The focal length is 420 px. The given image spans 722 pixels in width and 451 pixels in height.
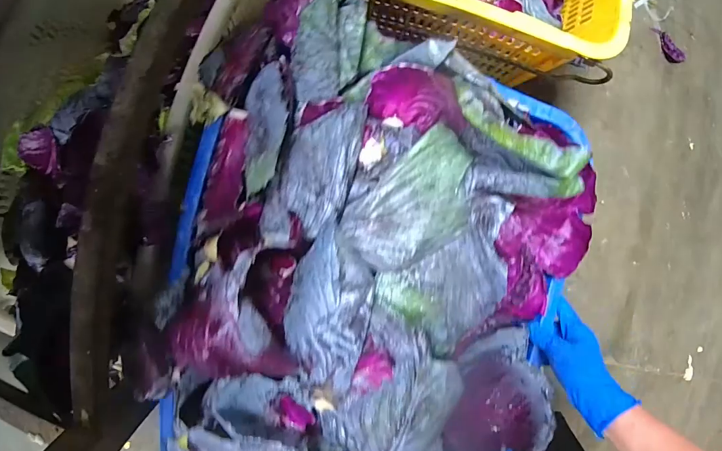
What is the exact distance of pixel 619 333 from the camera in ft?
2.567

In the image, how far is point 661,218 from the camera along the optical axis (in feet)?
2.642

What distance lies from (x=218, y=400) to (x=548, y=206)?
1.353 ft

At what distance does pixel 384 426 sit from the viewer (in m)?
0.352

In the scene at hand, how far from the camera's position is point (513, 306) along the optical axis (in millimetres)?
454

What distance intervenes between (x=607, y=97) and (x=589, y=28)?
0.317 meters

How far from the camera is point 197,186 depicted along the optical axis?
0.414 m

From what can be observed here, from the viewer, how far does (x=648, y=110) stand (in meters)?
0.791

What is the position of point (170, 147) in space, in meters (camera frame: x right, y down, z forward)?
(-0.203, -0.088, 0.403)

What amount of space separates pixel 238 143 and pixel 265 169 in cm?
7.0

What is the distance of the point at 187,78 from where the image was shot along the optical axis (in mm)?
410

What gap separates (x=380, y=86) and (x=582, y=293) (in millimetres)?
639

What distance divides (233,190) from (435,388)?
0.271 metres

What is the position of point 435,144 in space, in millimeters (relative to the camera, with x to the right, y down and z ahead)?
(70, -80, 401)

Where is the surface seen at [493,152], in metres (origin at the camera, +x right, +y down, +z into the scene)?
(0.129, -0.076, 0.402)

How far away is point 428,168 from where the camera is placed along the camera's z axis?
40.4cm

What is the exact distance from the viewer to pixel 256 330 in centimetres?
34.8
